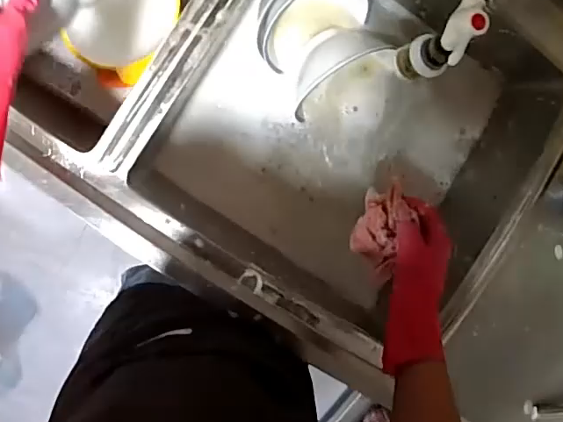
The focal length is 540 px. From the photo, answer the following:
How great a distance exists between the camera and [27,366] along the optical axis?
150.3 centimetres

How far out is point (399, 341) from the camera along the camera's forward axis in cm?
58.6

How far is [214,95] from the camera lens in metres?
0.843

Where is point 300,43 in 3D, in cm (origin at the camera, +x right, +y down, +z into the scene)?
(3.6, -27.0, 85.2)

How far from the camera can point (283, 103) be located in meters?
0.867

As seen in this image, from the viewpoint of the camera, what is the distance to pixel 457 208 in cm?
82.5

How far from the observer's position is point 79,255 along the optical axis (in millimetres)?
1385

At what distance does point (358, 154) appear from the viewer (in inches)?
35.97

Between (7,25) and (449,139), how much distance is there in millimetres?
749

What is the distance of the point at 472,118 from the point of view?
36.23 inches

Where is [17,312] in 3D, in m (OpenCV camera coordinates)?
(-0.764, 0.326, 1.457)

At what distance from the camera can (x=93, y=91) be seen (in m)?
0.892

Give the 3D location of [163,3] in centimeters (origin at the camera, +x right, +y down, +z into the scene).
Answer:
(-17.7, -32.0, 77.7)
